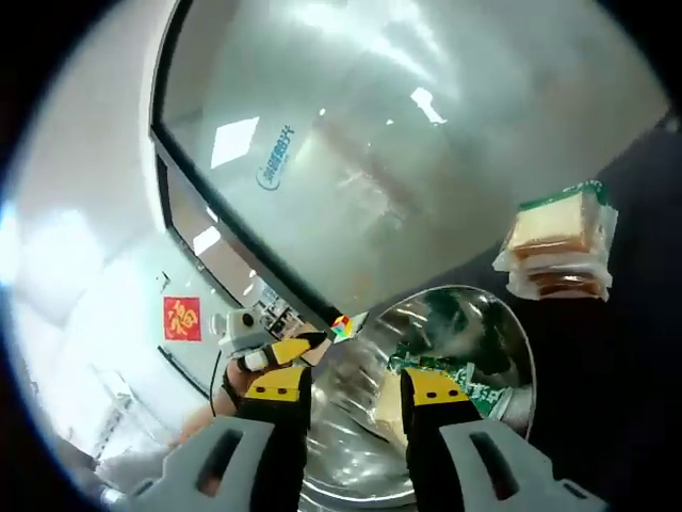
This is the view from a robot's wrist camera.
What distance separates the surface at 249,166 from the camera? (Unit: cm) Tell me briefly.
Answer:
Roughly 63.1 cm.
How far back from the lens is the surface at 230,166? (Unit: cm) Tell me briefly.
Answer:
Roughly 67.6 cm from the viewpoint.
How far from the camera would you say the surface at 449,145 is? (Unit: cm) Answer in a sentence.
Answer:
I'd say 36.3 cm.
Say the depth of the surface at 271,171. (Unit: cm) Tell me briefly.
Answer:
Estimated at 60.4 cm.
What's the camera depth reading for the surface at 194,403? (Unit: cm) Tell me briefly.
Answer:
Roughly 105.9 cm.
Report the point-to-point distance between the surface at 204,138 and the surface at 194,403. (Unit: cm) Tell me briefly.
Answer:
roughly 165.3 cm
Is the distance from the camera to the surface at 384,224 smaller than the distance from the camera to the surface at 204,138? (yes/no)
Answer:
yes
